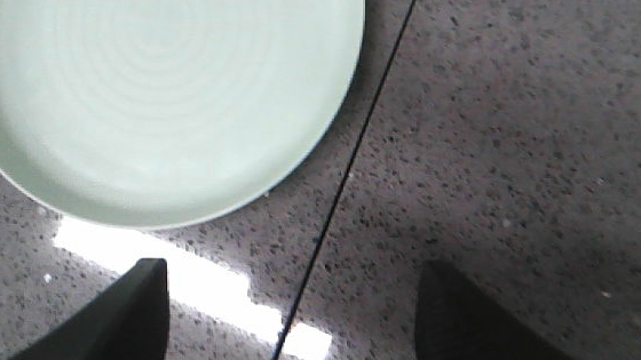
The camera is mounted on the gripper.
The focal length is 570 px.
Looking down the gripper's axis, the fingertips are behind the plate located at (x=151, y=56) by 15.9 cm.
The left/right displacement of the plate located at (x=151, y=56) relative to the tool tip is 6.5 cm left.
